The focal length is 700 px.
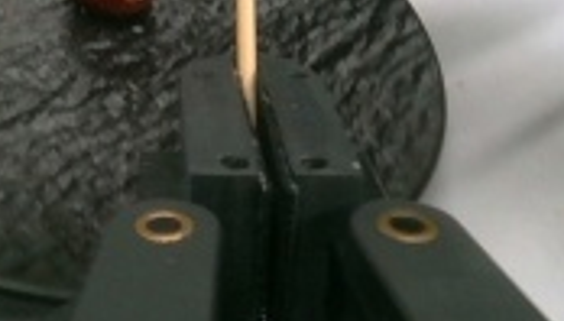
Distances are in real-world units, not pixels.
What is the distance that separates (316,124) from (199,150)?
1.6 centimetres

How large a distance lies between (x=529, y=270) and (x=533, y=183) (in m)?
0.037

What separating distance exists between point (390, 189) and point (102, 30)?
97mm

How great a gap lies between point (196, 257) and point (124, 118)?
12.5 centimetres

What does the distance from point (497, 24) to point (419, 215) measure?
0.802ft

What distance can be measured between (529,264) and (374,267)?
15.7cm

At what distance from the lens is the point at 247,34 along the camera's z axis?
105mm

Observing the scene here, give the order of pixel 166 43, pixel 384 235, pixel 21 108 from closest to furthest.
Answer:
pixel 384 235, pixel 21 108, pixel 166 43

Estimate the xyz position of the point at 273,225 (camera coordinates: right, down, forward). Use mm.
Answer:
(-1, 7, 85)

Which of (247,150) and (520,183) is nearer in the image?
(247,150)

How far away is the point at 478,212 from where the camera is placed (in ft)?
0.725

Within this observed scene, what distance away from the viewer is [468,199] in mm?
223

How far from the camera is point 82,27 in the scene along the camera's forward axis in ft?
0.674

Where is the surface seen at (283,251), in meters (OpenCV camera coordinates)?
(0.000, 0.010, 0.082)

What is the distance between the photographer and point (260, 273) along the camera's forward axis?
0.281 feet

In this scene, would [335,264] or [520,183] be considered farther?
[520,183]

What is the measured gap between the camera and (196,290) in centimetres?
6.4

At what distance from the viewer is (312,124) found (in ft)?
0.293

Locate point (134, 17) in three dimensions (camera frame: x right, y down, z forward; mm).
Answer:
(-47, -45, 217)

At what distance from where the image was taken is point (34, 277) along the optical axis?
13.5 cm

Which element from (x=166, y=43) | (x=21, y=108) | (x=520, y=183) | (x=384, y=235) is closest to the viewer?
(x=384, y=235)

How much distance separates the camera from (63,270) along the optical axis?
13.9 centimetres

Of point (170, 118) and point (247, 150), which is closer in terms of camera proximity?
point (247, 150)
